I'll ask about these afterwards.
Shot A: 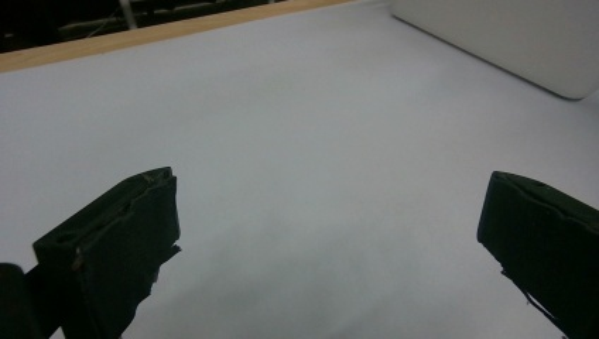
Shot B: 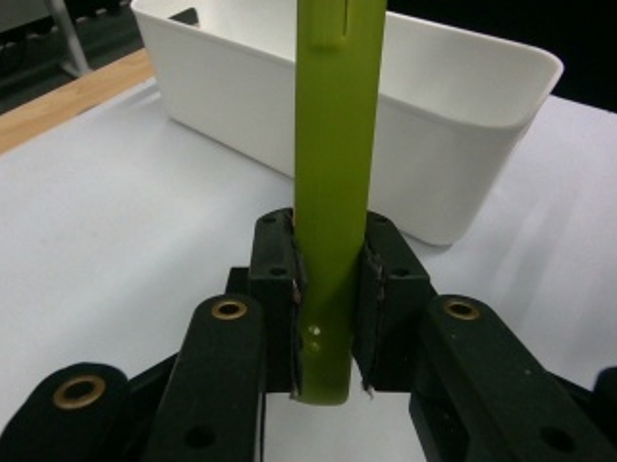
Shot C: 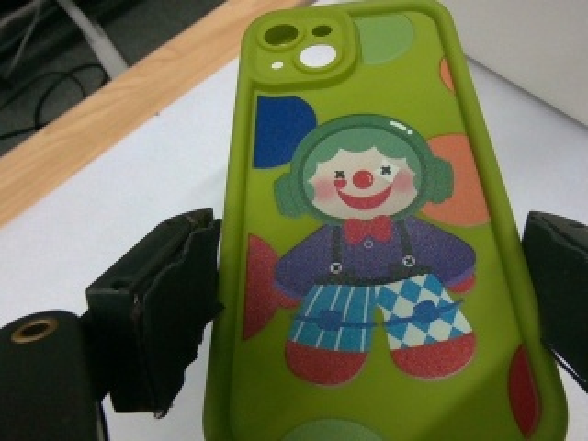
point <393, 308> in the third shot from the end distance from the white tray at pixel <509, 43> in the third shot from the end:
31.7 cm
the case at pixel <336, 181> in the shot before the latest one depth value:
8.3 cm
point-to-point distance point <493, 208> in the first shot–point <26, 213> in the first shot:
25.0 cm
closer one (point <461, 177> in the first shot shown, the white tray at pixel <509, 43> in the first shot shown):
point <461, 177> in the first shot shown
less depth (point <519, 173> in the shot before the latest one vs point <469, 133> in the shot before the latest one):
point <469, 133> in the shot before the latest one
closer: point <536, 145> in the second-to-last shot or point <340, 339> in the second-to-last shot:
point <340, 339> in the second-to-last shot
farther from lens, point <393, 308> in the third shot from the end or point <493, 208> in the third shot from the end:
point <393, 308> in the third shot from the end
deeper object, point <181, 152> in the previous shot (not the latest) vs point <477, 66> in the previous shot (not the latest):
point <181, 152> in the previous shot (not the latest)
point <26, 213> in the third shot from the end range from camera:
19.1 cm
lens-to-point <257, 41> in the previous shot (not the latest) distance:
36.0 cm
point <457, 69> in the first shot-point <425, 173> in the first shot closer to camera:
point <425, 173> in the first shot
